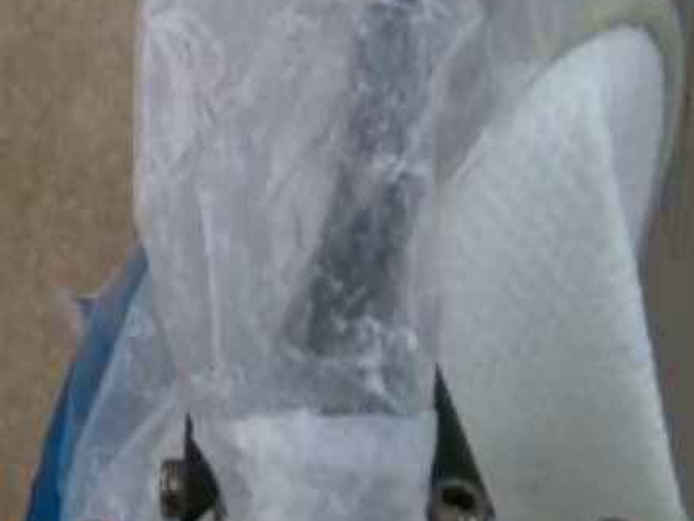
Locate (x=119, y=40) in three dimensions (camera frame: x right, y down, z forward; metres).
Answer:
(-0.161, -0.118, 0.547)

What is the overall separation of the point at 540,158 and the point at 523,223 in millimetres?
10

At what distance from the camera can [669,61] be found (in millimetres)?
182

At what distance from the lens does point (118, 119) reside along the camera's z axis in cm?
51.6

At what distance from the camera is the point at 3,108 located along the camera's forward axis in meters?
0.495

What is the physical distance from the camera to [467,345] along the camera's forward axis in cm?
16.6

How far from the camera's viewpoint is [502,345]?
0.165 metres

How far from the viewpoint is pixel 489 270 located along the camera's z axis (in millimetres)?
162

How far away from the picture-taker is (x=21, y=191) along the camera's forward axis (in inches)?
18.54

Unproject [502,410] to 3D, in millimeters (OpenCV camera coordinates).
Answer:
(32, 24, 167)

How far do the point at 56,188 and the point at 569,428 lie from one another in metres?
0.393

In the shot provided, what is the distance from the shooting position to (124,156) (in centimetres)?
50.3

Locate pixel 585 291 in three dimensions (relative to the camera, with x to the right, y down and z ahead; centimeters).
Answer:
(4.6, 0.5, 16.1)

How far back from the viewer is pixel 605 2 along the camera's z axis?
0.534 feet
